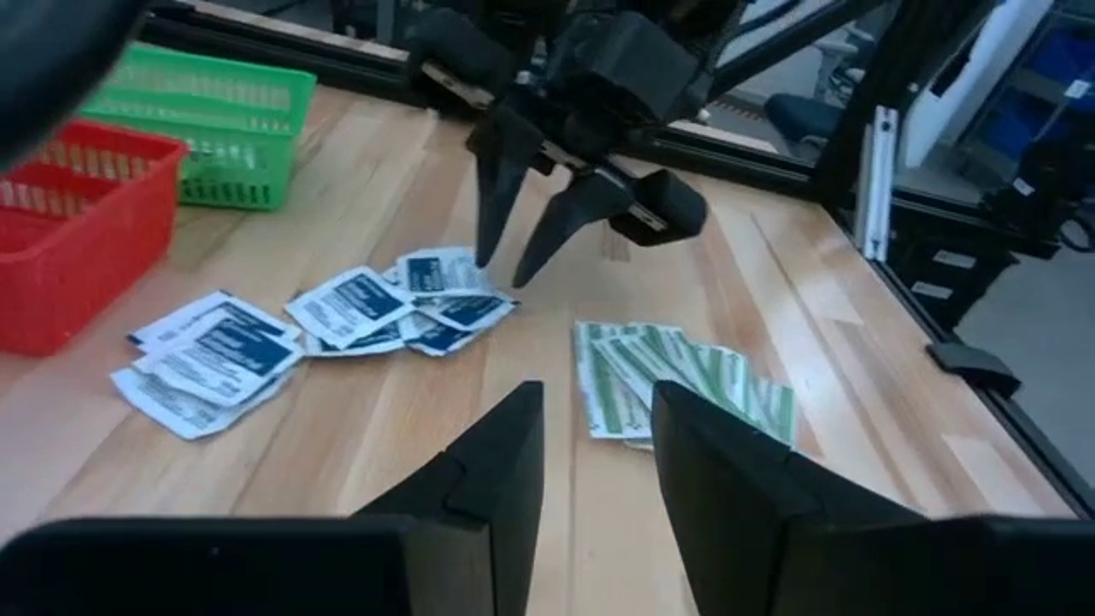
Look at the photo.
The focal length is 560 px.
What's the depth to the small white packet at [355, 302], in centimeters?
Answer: 28.6
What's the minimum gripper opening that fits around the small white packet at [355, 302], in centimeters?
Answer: 5.0
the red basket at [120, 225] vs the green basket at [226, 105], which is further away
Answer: green basket
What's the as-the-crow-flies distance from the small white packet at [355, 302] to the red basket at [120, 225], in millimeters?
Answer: 103
